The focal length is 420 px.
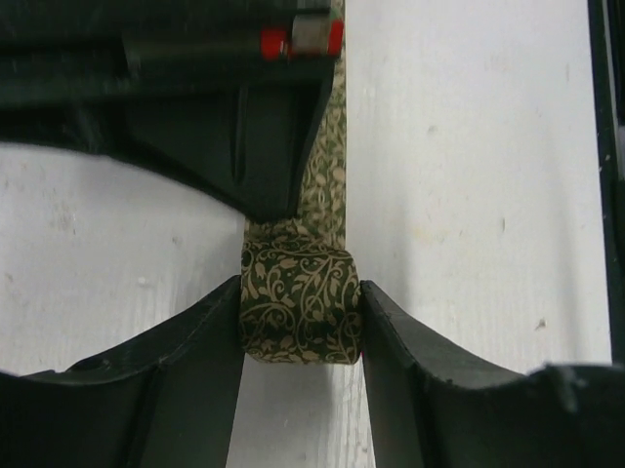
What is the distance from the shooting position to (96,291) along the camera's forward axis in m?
0.169

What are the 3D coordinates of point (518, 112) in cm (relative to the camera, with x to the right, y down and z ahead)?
(10.6, -6.3, 21.6)

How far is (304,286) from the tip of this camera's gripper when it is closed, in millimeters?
16

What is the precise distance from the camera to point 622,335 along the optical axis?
204mm

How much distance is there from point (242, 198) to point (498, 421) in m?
0.121

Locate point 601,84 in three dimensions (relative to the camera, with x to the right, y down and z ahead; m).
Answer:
(0.159, -0.083, 0.230)

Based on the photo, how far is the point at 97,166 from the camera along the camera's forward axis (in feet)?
0.583

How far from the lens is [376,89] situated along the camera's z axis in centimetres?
20.6

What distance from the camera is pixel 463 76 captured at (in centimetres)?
21.5

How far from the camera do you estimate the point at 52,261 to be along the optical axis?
16.8 centimetres

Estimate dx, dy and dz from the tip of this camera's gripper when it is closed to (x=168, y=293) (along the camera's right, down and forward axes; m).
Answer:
(-0.055, 0.006, 0.023)

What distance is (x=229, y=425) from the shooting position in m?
0.118

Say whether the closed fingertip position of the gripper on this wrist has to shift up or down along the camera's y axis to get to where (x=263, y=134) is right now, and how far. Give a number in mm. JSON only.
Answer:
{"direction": "up", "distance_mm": 50}

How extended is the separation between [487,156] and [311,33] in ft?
0.474

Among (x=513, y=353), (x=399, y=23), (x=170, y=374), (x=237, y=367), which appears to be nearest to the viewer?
(x=170, y=374)

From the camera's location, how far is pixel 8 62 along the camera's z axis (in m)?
0.082

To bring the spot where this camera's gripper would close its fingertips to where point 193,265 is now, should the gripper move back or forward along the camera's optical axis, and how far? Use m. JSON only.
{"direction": "forward", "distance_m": 0.027}

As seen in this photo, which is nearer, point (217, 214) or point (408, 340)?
point (408, 340)

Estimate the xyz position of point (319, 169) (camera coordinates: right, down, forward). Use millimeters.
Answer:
(3, -27, 179)

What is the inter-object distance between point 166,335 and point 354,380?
0.356 ft

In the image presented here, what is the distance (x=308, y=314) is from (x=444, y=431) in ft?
0.264

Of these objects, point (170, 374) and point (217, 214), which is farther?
point (217, 214)

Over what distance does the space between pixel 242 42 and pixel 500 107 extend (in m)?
0.167

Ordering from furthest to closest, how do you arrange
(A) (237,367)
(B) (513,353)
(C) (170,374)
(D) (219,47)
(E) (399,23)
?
(E) (399,23) > (B) (513,353) > (A) (237,367) > (D) (219,47) > (C) (170,374)

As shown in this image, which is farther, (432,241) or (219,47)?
(432,241)

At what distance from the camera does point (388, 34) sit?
21.2 cm

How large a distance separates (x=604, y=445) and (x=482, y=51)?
0.758 ft
